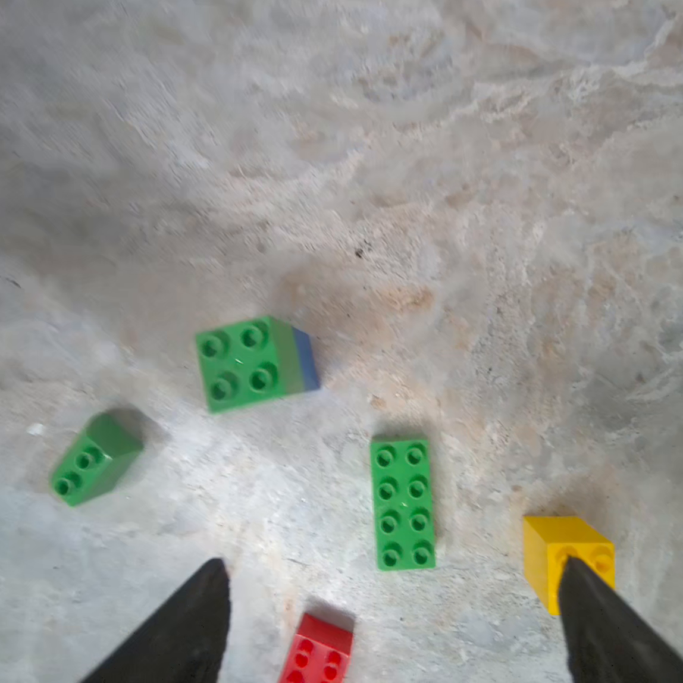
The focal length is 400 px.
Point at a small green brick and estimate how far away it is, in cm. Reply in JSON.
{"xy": [105, 448], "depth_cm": 21.4}
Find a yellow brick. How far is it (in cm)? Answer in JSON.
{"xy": [557, 538], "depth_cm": 20.3}
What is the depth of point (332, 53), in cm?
25.1
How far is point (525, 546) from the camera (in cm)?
22.7
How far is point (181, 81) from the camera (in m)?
0.251
